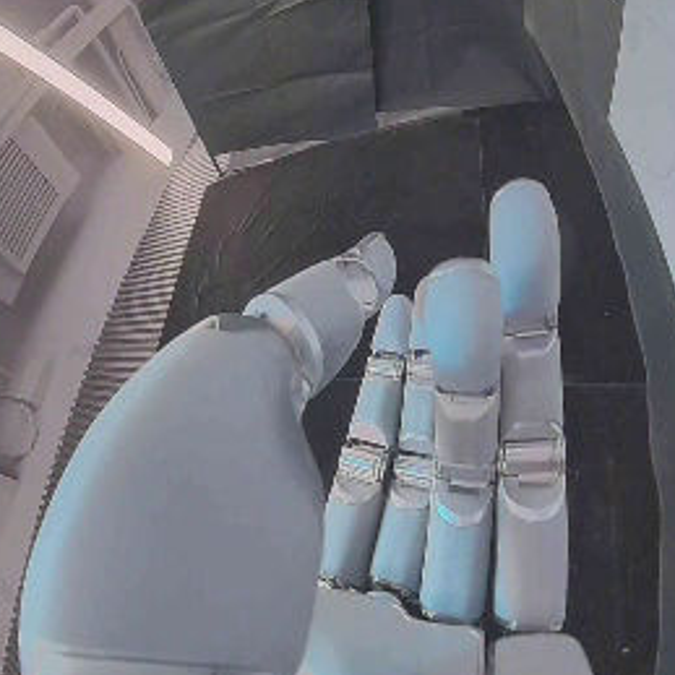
> Estimate how far from the lens the point at (376, 92) is. (in centimetres) Number only.
111.1
> Is the point at (35, 186) farther from the camera than the point at (170, 3)?
Yep
> How much distance lies between the point at (368, 110) and the point at (376, 92), point to point in centimetres? Number only.
6.0
> I want to know how far the point at (228, 76) is from the camera. (in centimetres) Number only.
107.2
> Report the depth value at the point at (368, 110). (in centimetres) Number only.
112.3
